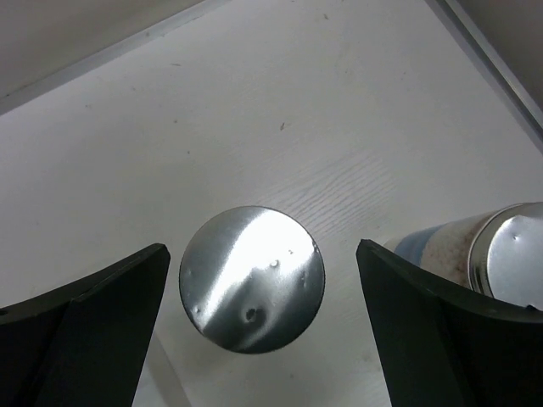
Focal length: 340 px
depth order the spot at pixel (255, 384) vs the spot at pixel (125, 311) - farther: the spot at pixel (255, 384)
distance from camera to the spot at pixel (245, 274): 12.6 cm
distance from the spot at pixel (245, 274) to the spot at pixel (255, 384): 17.5 cm
dist the spot at pixel (125, 311) to the spot at pixel (499, 378): 9.9 cm
